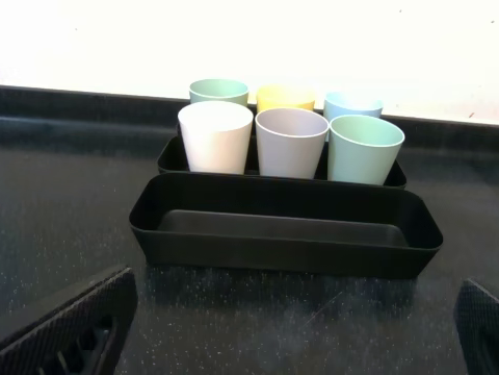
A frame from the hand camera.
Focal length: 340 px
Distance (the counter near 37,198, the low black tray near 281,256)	27 centimeters.
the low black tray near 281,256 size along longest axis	26 centimeters.
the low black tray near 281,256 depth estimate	27 centimeters.
